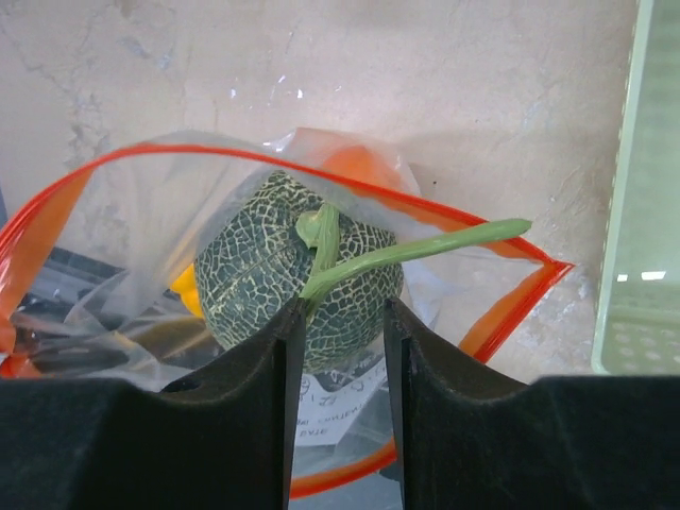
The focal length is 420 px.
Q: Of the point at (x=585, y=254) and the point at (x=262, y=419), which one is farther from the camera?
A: the point at (x=585, y=254)
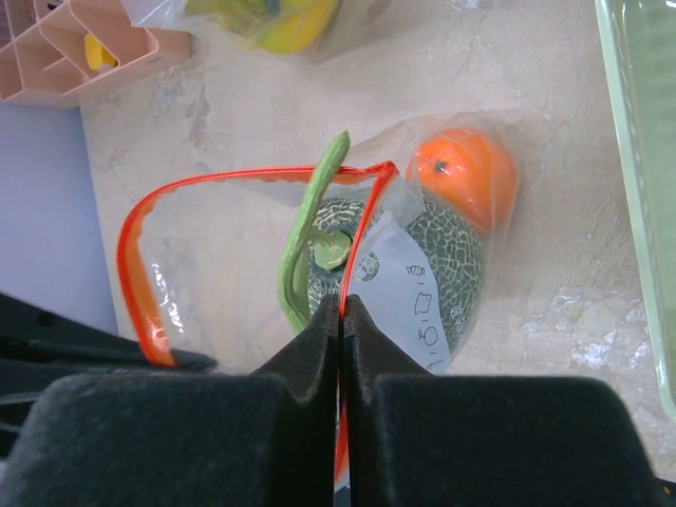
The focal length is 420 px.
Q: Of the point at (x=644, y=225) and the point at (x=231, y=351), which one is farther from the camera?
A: the point at (x=231, y=351)
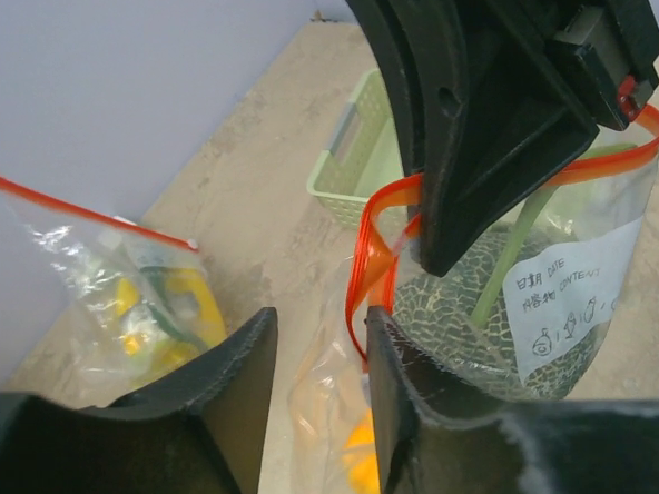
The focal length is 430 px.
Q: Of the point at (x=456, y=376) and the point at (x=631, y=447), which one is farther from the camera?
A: the point at (x=456, y=376)
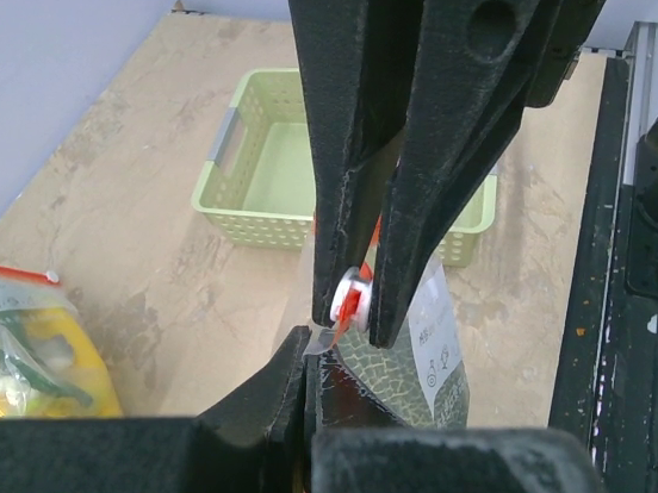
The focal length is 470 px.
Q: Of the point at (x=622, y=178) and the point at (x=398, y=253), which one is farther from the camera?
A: the point at (x=622, y=178)
